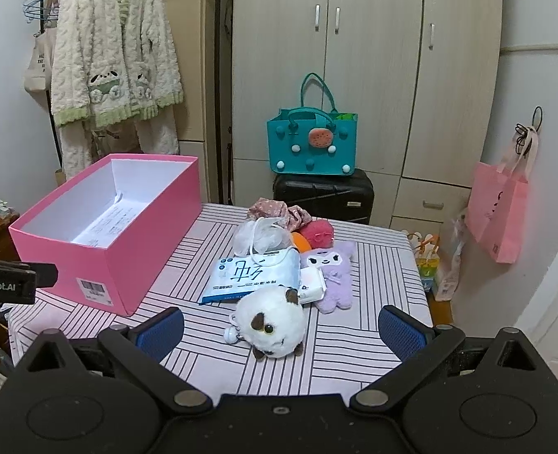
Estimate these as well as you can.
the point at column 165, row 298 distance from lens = 0.373 metres
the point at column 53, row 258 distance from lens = 0.302 metres
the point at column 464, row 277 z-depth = 1.108 metres
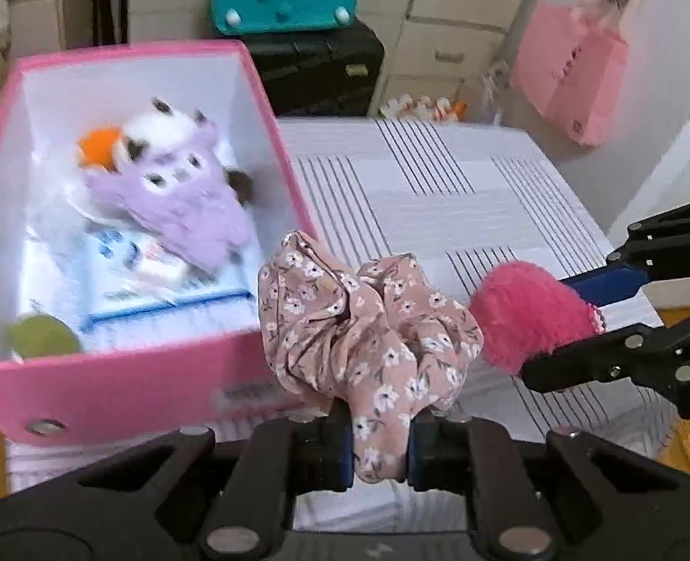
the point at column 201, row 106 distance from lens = 0.415 metres
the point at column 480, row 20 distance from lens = 1.200 metres
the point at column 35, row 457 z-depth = 0.251 metres
